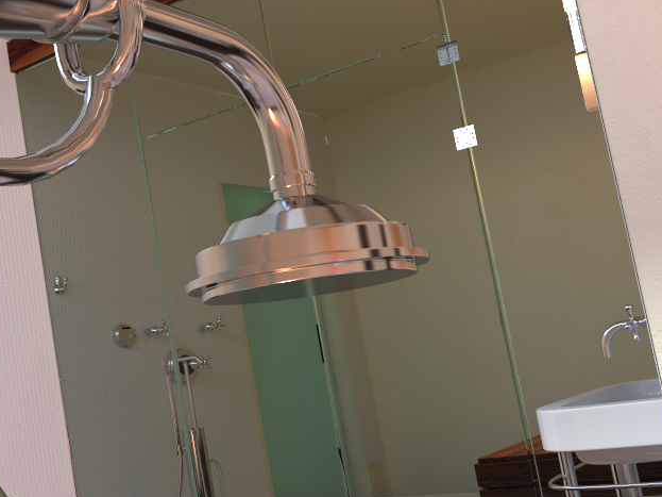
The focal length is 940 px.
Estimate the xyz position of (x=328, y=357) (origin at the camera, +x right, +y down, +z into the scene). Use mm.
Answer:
(-7, 373, 3227)

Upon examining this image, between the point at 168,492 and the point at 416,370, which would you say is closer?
the point at 416,370

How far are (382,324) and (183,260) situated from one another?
91 centimetres

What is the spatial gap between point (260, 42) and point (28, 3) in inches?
131

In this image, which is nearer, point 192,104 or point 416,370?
point 416,370

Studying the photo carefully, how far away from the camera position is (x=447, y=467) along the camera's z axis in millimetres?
2977

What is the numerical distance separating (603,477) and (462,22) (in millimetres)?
1454

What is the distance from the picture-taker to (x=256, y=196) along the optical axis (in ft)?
11.2

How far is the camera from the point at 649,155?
161 cm

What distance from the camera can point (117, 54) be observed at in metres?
0.22

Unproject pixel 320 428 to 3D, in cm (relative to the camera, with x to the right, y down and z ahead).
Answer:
(-4, 62, 325)

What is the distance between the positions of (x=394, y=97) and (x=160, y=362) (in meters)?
1.39

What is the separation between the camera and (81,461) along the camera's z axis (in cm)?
391

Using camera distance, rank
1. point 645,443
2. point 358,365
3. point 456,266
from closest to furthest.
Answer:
point 645,443
point 456,266
point 358,365

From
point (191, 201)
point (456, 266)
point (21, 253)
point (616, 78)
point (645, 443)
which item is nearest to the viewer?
point (616, 78)

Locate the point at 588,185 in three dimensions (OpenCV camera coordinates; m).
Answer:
(0.75, -0.18, 2.74)

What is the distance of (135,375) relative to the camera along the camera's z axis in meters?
3.74

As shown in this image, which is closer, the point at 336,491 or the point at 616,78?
the point at 616,78

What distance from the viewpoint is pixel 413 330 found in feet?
9.98

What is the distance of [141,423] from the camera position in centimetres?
372

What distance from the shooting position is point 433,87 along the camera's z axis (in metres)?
3.04

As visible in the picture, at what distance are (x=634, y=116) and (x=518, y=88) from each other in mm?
1269

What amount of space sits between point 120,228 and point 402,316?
1.33 m
